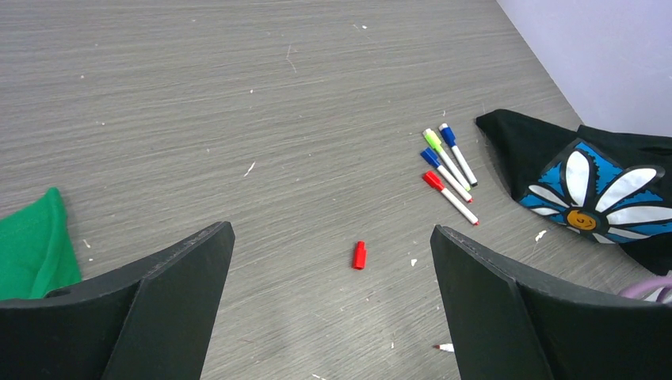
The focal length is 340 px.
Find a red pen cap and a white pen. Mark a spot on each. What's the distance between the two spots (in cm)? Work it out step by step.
Red pen cap: pixel (433, 180), depth ≈ 49.7 cm
White pen: pixel (446, 132), depth ≈ 54.4 cm
Offset in the image plane ≈ 8.5 cm
Depth offset = 54.4 - 49.7 = 4.7 cm
Total distance = √(offset in the image plane² + depth offset²) = √(8.5² + 4.7²) = 9.7 cm
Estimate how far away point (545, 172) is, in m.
0.495
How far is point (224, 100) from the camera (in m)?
0.459
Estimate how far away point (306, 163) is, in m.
0.457
